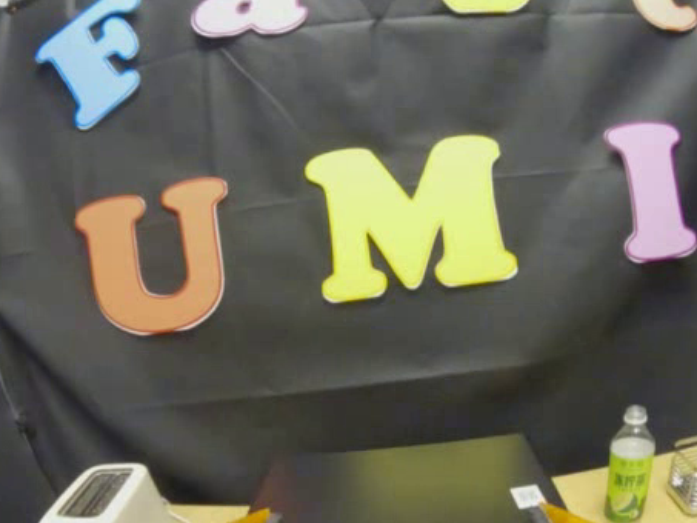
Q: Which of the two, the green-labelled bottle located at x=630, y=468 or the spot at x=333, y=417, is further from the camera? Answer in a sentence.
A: When the green-labelled bottle located at x=630, y=468 and the spot at x=333, y=417 are compared by camera distance, the farther is the spot at x=333, y=417.
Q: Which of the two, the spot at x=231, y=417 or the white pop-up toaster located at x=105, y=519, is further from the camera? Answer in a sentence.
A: When the spot at x=231, y=417 and the white pop-up toaster located at x=105, y=519 are compared by camera distance, the farther is the spot at x=231, y=417.
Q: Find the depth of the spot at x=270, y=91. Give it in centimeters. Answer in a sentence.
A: From the lens, the spot at x=270, y=91 is about 88.7 cm away.
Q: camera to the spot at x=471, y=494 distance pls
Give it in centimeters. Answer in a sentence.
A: In this image, the depth of the spot at x=471, y=494 is roughly 43.3 cm.
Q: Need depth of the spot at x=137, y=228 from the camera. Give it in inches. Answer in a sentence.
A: The spot at x=137, y=228 lies at roughly 34.8 in from the camera.
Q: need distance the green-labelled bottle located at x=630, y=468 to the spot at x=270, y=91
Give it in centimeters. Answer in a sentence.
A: The spot at x=270, y=91 lies at a distance from the green-labelled bottle located at x=630, y=468 of about 92.3 cm.
